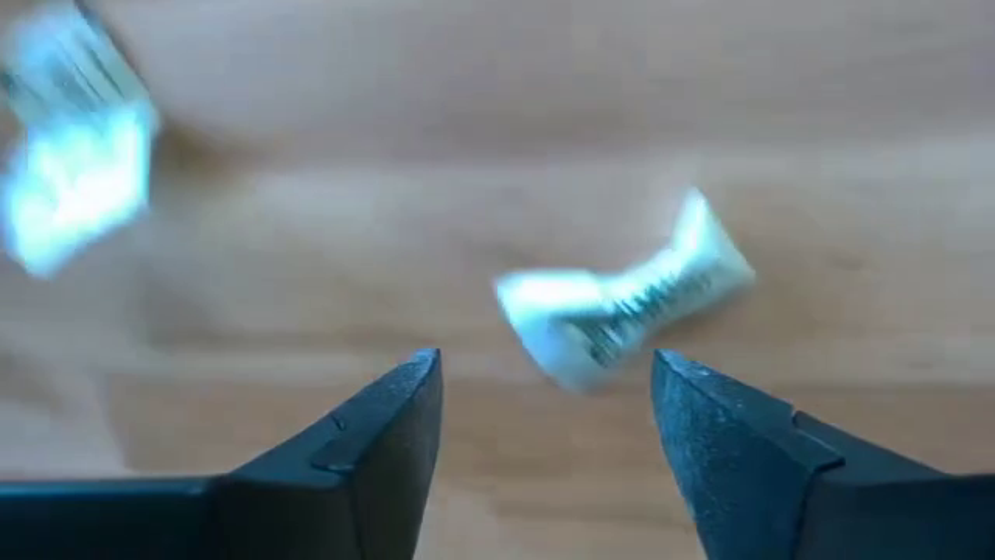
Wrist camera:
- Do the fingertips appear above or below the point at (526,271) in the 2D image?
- below
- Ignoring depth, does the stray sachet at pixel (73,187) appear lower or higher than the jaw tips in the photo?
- higher
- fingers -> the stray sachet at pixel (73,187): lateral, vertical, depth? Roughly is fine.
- 0.11 m to the left, 0.04 m up, 0.02 m forward
